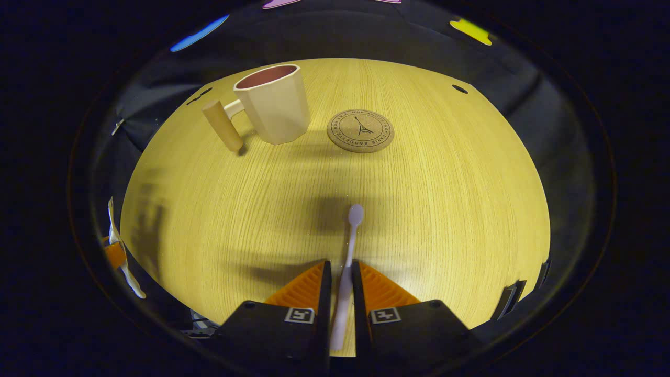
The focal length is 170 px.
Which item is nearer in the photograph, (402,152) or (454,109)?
(402,152)

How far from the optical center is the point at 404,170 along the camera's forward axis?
196 mm

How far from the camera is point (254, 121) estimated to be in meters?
0.18

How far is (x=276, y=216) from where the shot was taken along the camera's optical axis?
0.592ft

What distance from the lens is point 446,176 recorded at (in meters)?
0.19

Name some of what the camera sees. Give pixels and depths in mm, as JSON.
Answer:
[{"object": "coaster", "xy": [360, 131], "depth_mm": 226}]

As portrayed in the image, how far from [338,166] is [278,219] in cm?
10.1

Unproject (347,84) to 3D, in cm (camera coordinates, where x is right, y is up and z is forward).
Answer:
(2.4, 26.9, 29.3)

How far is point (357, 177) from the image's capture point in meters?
0.20

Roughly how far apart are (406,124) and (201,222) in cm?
35.3

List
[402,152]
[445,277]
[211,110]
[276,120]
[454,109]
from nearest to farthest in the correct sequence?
[211,110] < [445,277] < [276,120] < [402,152] < [454,109]

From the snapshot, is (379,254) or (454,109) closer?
(379,254)

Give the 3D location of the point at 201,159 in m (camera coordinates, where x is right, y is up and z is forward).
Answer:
(-0.252, 0.072, 0.233)

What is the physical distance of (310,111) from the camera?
0.26m

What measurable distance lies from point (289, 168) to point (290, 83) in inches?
4.70

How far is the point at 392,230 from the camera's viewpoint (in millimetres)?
168

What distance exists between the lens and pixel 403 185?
0.19 m

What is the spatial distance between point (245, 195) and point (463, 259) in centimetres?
28.6
